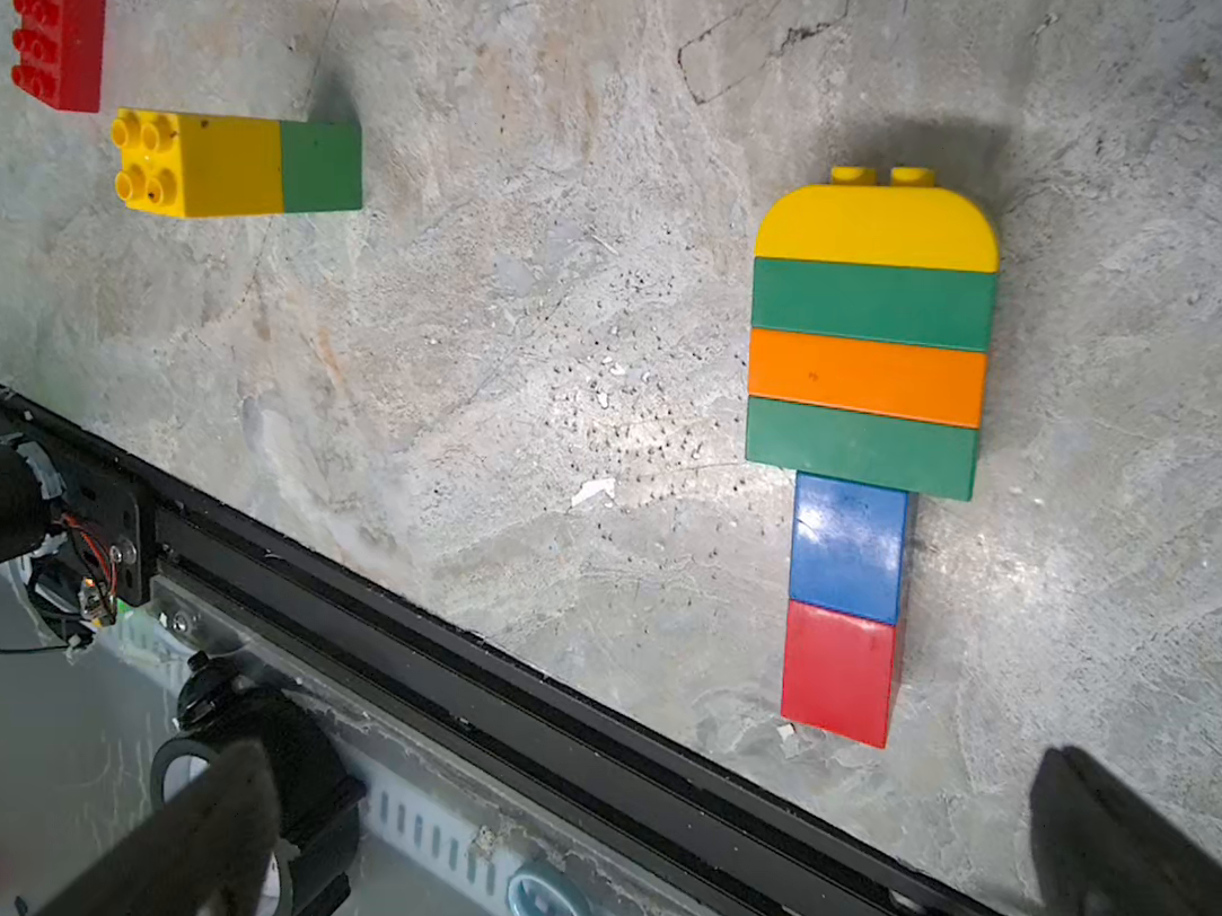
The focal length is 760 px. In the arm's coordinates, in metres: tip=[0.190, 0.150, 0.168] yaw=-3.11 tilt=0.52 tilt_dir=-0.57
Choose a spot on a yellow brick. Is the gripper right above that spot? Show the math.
Yellow brick: at (198, 165)
Going straight down, the gripper lands at: (853, 473)
Offset right in the picture ≈ -0.212 m
Offset up in the picture ≈ 0.081 m
Picture right, in the arm's axes = (cos(yaw), sin(yaw)) = (cos(-3.11), sin(-3.11)) = (-1.000, -0.032)
Picture up, in the arm's axes = (-sin(yaw), cos(yaw)) = (0.032, -1.000)
Move = offset right × picture right + offset up × picture up = -0.212 × (-1.000, -0.032) + 0.081 × (0.032, -1.000) = (0.215, -0.074) m
Target = tip + move = (0.190, 0.150) + (0.215, -0.074) = (0.405, 0.076) m
Length of the move = √(0.215² + (-0.074)²) = 0.227 m
Lined up (within 0.02 m)? 0.227 ≥ 0.02, so no
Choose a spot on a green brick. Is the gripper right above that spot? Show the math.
Green brick: at (920, 457)
Going straight down, the gripper lands at: (853, 473)
Offset right in the picture ≈ 0.017 m
Offset up in the picture ≈ 0.006 m
Picture right, in the arm's axes = (cos(yaw), sin(yaw)) = (cos(-3.11), sin(-3.11)) = (-1.000, -0.032)
Picture up, in the arm's axes = (-sin(yaw), cos(yaw)) = (0.032, -1.000)
Move = offset right × picture right + offset up × picture up = 0.017 × (-1.000, -0.032) + 0.006 × (0.032, -1.000) = (-0.017, -0.007) m
Target = tip + move = (0.190, 0.150) + (-0.017, -0.007) = (0.173, 0.143) m
Length of the move = √((-0.017)² + (-0.007)²) = 0.018 m
Lined up (within 0.02 m)? 0.018 < 0.02, so yes
